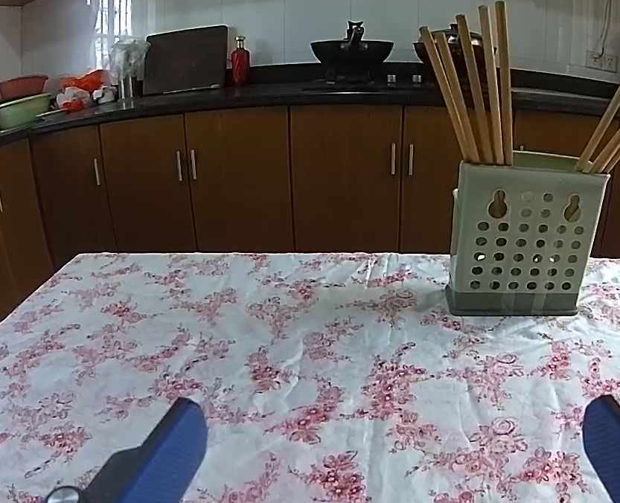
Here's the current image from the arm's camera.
- estimated 3D distance, the worktop @ (x=324, y=386) to the pale green perforated utensil holder @ (x=522, y=241): 0.7 feet
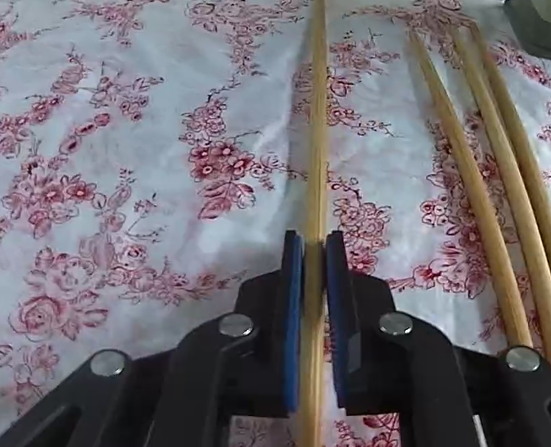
- estimated 3D distance, the floral tablecloth @ (x=44, y=123) to the spot at pixel (x=312, y=244): 0.4 feet
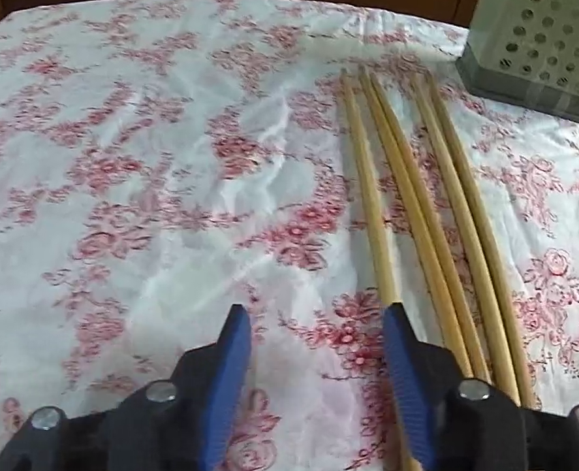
- estimated 3D distance, the green perforated holder @ (x=563, y=47) to the bench @ (x=60, y=184): 1.1 feet
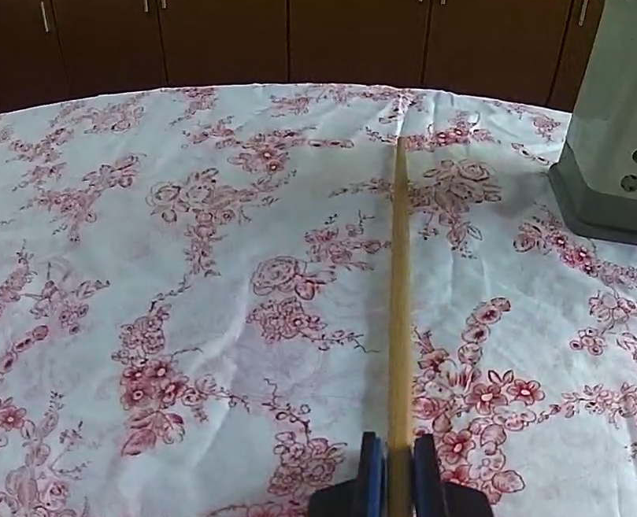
- estimated 3D distance, the long wooden chopstick @ (x=398, y=293) to the floral tablecloth @ (x=83, y=332): 0.4 feet
